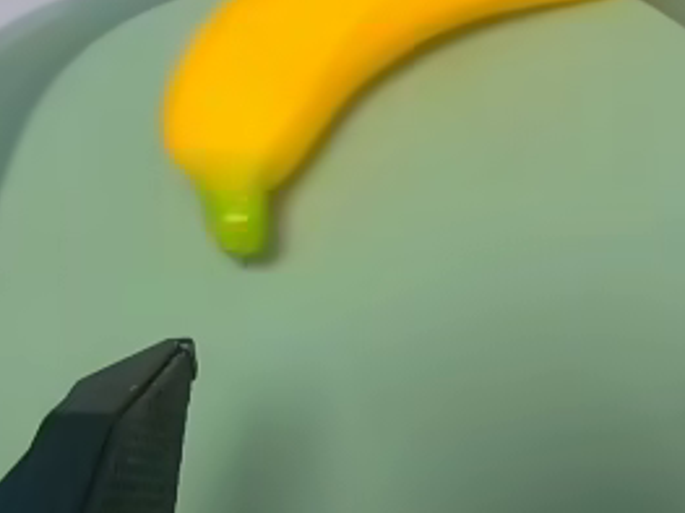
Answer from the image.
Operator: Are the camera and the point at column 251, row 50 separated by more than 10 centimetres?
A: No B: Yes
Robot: B
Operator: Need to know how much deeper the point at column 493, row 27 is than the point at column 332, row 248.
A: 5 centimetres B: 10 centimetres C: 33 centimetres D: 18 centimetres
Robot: A
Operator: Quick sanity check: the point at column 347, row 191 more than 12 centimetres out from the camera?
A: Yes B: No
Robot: A
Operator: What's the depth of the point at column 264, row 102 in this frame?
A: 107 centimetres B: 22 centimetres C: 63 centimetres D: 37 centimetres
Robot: B
